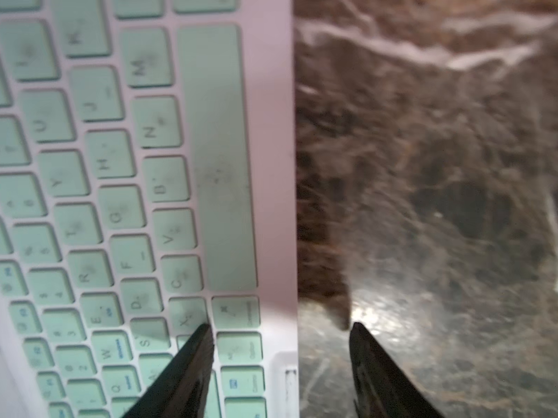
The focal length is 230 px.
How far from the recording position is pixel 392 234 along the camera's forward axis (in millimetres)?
91

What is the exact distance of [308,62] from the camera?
0.074 metres

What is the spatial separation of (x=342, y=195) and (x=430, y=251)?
0.042m

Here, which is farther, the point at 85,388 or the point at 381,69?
the point at 85,388

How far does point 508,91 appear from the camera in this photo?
0.076m

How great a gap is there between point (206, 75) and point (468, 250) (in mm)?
113

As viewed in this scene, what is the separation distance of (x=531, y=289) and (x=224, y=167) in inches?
5.17

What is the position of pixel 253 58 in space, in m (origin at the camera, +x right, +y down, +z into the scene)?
(-0.008, -0.043, 0.071)

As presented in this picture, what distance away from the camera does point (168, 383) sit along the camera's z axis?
0.219 feet

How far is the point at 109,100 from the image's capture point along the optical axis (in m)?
0.073

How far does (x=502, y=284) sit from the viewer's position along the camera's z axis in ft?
0.316

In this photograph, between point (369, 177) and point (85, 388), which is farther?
point (85, 388)

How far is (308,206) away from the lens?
88mm

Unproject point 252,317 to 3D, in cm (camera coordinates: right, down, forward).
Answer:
(-1.1, 4.1, 9.7)

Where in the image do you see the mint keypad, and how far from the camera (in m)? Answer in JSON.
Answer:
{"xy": [96, 162], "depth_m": 0.078}

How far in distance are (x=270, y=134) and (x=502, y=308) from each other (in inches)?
4.64

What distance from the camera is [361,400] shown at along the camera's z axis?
0.087 m
